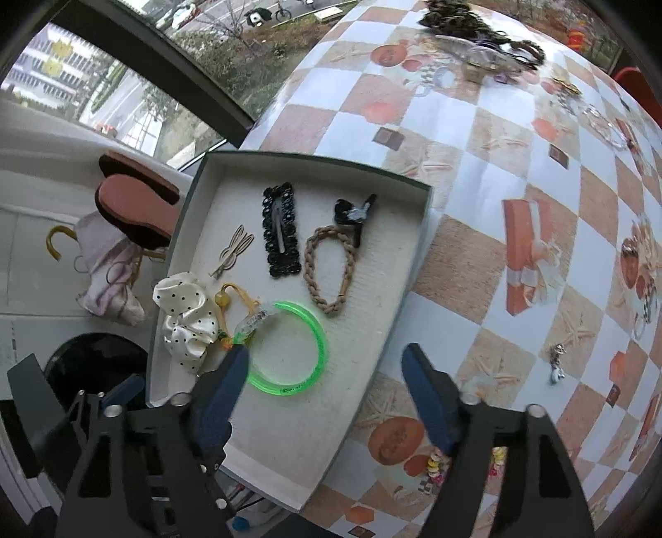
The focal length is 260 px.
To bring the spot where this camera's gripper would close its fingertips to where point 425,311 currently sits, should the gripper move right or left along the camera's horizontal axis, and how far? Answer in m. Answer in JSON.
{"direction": "right", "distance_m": 0.074}

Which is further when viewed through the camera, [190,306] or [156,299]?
[190,306]

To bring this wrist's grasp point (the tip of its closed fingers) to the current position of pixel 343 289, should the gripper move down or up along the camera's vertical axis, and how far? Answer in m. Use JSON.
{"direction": "up", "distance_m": 0.031}

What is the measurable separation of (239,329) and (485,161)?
25.2cm

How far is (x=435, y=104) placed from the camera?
18.2 centimetres

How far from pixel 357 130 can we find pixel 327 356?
19.9 cm

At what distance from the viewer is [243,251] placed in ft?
0.73

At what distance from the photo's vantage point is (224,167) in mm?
225

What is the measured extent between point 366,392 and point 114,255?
1.907 ft

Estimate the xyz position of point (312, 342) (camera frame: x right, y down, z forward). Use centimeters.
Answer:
(-1.0, 4.8, 19.7)

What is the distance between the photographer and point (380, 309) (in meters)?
0.18

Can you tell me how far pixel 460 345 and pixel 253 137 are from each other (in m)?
0.28

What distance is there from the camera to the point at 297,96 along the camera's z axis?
22.5cm

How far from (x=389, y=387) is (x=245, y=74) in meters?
2.27

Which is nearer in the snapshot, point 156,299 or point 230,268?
point 156,299

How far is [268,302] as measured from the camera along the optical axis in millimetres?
209

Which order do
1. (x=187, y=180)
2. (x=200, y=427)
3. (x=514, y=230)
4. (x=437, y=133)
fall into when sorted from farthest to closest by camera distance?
(x=187, y=180) > (x=437, y=133) > (x=514, y=230) > (x=200, y=427)

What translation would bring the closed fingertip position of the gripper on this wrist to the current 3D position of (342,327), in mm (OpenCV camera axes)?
(13, -2, 63)

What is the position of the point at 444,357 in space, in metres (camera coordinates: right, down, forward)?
(0.090, 0.057, 0.170)

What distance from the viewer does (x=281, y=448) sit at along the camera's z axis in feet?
0.65

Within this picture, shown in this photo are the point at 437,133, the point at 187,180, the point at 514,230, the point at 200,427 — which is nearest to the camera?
the point at 200,427

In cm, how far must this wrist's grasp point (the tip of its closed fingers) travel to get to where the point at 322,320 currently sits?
6.8

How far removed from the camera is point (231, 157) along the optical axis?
0.20 m

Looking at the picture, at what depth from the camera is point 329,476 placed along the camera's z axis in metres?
0.19

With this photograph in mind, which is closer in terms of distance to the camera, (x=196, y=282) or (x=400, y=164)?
(x=400, y=164)

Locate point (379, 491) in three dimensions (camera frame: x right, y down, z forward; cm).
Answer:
(5.1, 19.2, 17.2)

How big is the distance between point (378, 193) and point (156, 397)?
12.65 inches
